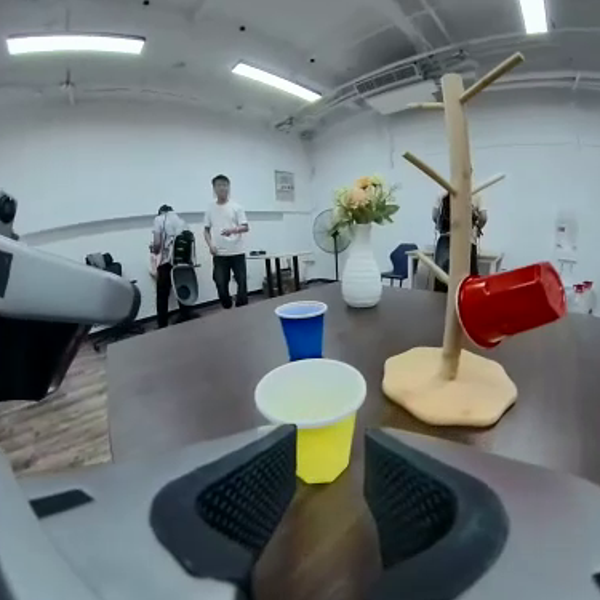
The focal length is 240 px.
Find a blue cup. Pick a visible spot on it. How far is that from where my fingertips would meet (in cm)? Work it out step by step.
Where the fingertips would meet: pixel (318, 421), depth ≈ 10.7 cm
Blue cup: pixel (311, 327), depth ≈ 31.1 cm
Forward = object depth - fingertip depth = 31.1 - 10.7 = 20.4 cm
Right of the fingertips ≈ -2.1 cm
Down from the fingertips ≈ -2.8 cm
Distance = √(forward² + right² + down²) = √(20.4² + (-2.1)² + (-2.8)²) = 20.7 cm
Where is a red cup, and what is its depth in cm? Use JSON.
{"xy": [500, 304], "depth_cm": 17.0}
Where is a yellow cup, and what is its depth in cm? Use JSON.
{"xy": [319, 396], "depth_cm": 16.7}
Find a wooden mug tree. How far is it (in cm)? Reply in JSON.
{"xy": [447, 388], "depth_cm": 23.7}
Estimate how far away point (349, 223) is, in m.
0.536
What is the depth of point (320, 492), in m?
0.144
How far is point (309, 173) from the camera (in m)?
4.245
